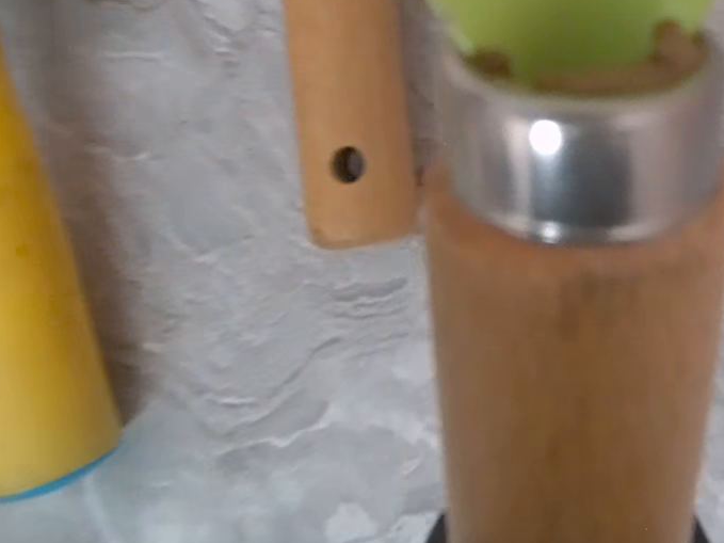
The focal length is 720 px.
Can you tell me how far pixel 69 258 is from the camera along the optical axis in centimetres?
18.4

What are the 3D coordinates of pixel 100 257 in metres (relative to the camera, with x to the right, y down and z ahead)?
(-0.058, -0.005, 0.197)

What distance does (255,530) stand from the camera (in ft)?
0.62

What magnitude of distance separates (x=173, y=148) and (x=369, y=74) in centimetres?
6.2

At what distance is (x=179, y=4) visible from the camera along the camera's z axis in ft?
0.60

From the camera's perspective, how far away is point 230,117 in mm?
180

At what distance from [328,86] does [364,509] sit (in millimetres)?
89

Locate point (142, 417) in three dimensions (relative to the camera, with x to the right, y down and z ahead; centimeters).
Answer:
(-4.7, 2.9, 19.6)

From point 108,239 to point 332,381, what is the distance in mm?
63

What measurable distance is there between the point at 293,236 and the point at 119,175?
46mm

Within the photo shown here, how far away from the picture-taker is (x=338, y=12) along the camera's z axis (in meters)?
0.14

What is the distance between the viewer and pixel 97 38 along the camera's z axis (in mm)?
191

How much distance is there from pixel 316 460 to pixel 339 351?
0.077ft

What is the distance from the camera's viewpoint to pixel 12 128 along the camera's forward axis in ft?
0.58

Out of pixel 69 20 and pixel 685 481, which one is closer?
pixel 685 481

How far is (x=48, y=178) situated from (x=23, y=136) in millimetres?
23

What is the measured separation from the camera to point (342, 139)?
145 mm

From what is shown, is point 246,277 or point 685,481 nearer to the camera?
point 685,481

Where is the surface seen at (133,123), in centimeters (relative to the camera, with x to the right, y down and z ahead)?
(-5.1, -3.4, 19.0)

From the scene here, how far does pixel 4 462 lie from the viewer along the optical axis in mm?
180
